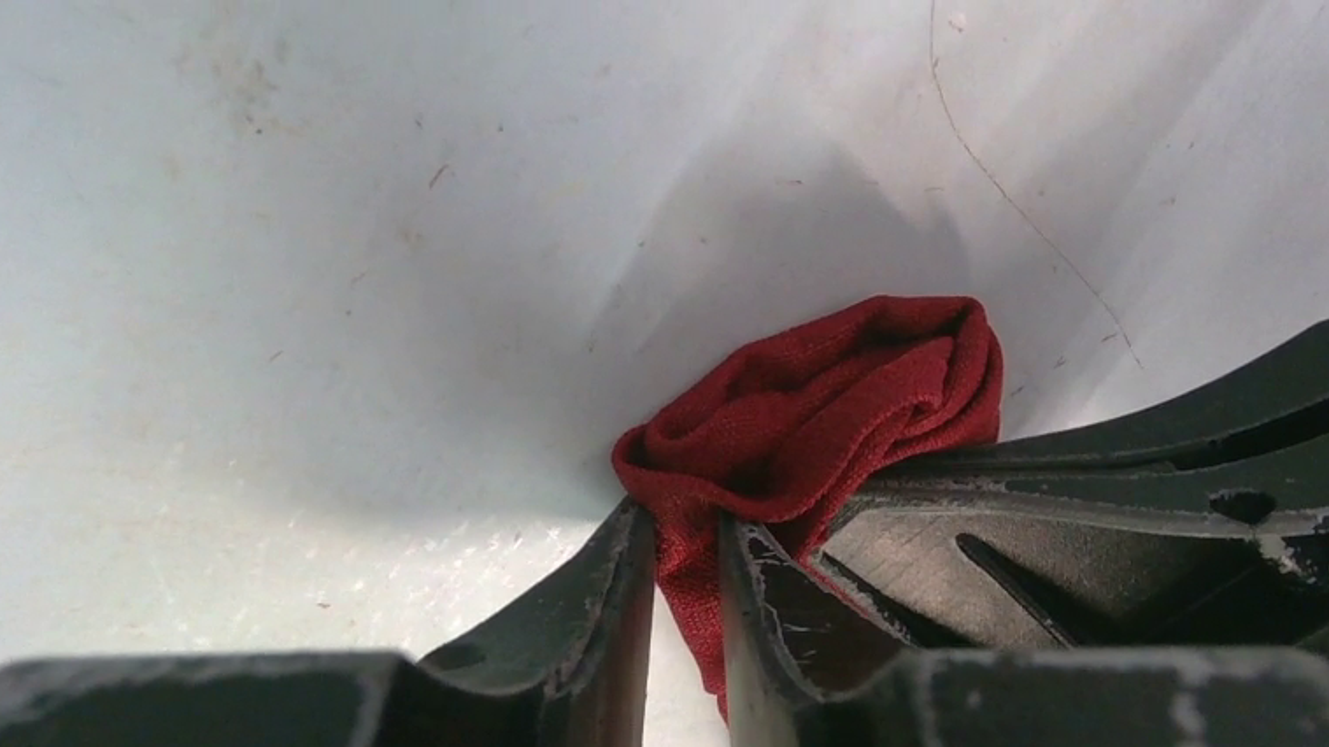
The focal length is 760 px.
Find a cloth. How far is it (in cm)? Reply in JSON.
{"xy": [863, 390], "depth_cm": 13.8}
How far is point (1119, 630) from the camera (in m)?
0.156
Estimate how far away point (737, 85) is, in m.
0.115
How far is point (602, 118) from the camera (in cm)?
10.8
